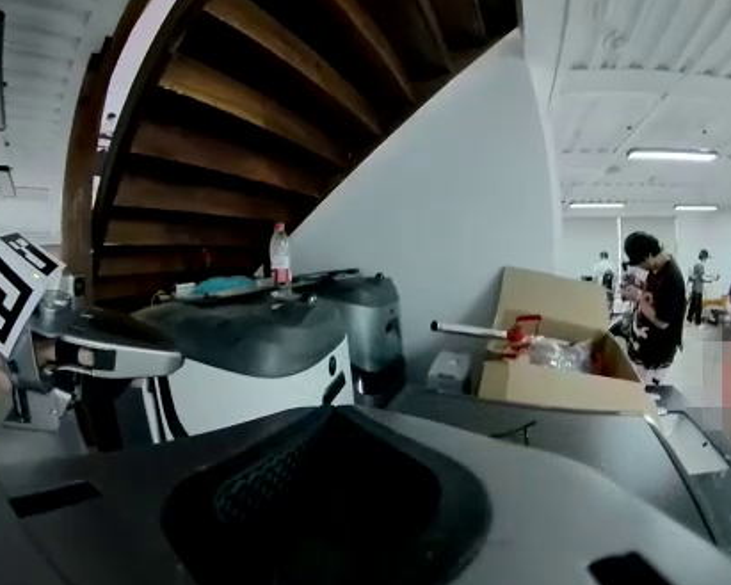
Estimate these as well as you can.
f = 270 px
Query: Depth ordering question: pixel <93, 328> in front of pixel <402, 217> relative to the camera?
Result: Yes
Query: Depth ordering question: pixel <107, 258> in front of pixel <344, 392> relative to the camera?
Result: No
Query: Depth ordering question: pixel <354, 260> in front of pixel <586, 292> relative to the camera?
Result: No
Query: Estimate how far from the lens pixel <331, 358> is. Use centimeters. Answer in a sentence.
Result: Pixel <331, 358> is at a depth of 67.5 cm.
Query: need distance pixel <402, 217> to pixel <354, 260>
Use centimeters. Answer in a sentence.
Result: The straight-line distance between pixel <402, 217> and pixel <354, 260> is 41.5 cm.
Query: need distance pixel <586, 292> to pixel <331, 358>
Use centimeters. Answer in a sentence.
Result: Measured in 3D, the distance from pixel <586, 292> to pixel <331, 358> is 131.6 cm.
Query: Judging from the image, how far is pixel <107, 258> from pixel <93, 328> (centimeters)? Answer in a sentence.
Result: In the real scene, pixel <107, 258> and pixel <93, 328> are separated by 149.3 cm, point to point.
